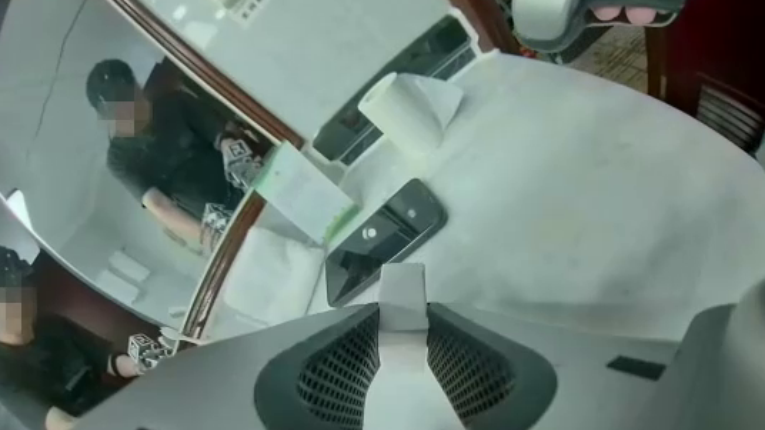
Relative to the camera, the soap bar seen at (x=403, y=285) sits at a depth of 11.5 cm.
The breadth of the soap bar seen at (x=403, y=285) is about 2.6 cm.
